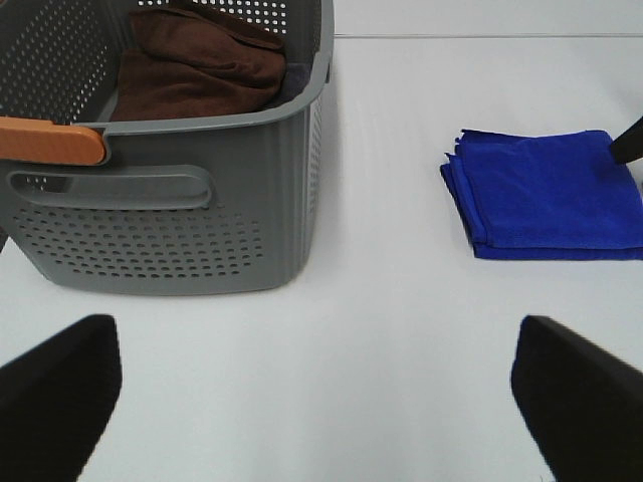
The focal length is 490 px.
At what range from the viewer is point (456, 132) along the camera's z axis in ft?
1.805

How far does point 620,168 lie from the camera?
1.570 ft

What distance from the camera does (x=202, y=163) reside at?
0.941ft

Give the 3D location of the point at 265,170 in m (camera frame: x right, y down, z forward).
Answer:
(-0.032, -0.029, 0.294)

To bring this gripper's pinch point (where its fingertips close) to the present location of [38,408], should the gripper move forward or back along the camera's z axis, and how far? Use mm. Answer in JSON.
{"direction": "back", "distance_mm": 33}

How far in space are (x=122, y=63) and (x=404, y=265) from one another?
1.291 ft

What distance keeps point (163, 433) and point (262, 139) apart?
0.717 feet

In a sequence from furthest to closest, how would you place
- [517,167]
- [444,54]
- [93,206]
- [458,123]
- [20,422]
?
[444,54] > [458,123] > [517,167] > [93,206] > [20,422]

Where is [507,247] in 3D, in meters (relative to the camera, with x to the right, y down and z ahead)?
(0.162, 0.024, 0.428)

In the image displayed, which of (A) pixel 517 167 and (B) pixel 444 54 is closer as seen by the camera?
(A) pixel 517 167

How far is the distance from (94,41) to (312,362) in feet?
1.353

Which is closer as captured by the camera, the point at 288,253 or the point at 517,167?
the point at 288,253

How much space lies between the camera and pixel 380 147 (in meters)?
0.534

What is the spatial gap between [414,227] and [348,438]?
0.198 meters

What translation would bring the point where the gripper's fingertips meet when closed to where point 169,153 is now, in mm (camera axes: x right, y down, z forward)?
(-84, -69, 158)

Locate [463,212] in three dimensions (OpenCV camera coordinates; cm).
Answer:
(13.4, -0.6, 46.2)

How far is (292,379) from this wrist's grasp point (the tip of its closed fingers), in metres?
0.263

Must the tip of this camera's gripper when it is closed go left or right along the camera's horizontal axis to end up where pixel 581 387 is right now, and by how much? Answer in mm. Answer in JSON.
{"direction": "right", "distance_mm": 50}

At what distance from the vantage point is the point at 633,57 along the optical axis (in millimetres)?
636

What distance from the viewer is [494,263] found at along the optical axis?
435mm

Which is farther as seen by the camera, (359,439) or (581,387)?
(359,439)

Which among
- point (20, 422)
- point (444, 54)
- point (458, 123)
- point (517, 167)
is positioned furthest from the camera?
point (444, 54)

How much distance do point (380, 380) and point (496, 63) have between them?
44.9 centimetres

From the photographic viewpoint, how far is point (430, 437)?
0.341 m

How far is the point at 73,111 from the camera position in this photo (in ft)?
1.623

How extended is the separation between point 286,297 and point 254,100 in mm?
228

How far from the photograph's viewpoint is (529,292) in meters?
0.415
